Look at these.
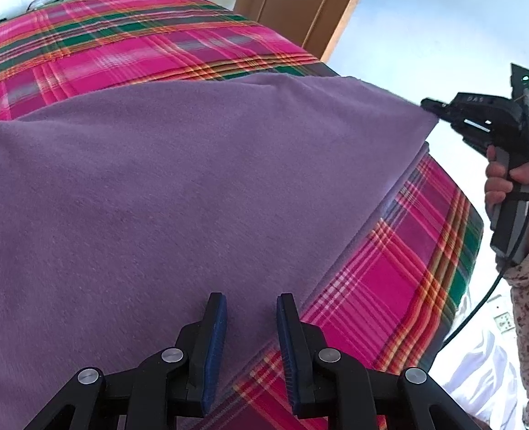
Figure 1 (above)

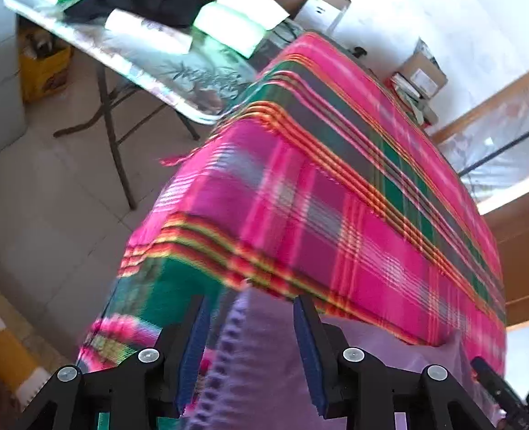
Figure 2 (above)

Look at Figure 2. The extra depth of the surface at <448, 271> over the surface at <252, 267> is 0.158 m.
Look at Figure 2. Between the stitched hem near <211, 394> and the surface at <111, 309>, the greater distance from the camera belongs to the surface at <111, 309>.
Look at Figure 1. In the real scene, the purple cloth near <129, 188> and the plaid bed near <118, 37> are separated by 0.266 m, point to point.
